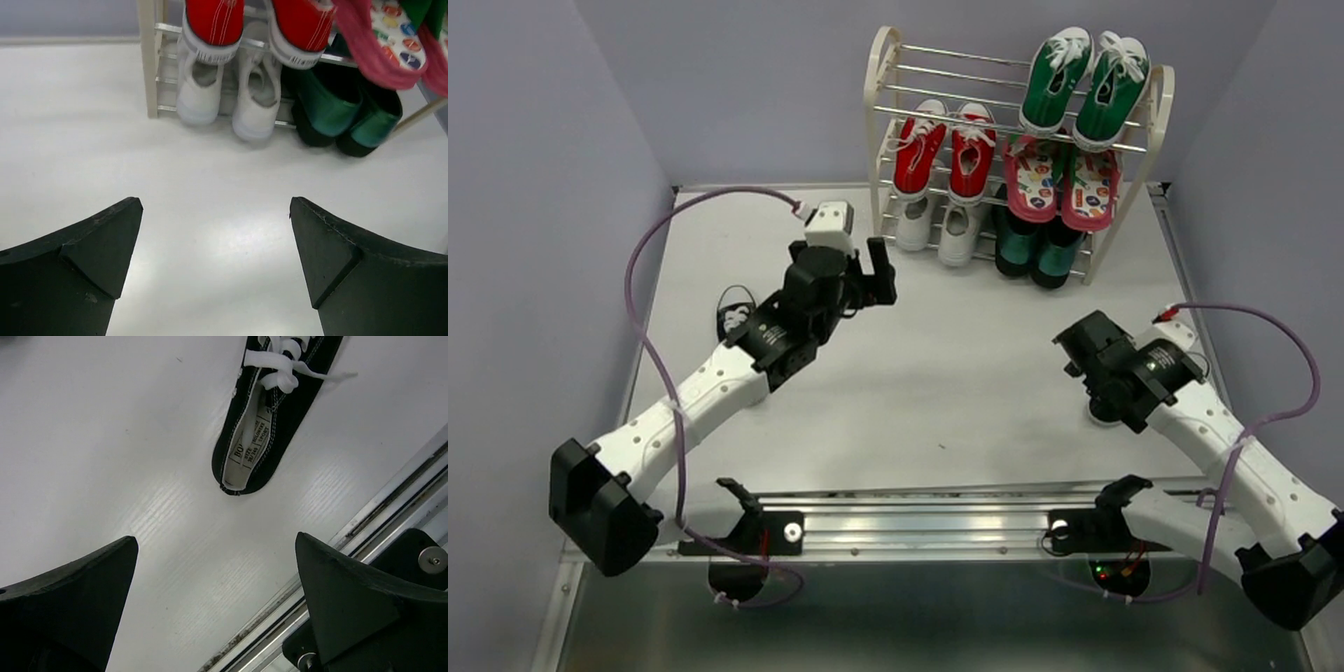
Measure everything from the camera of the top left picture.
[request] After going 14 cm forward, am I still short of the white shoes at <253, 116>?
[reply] yep
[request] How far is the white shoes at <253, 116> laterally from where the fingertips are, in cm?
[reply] 4.8 cm right
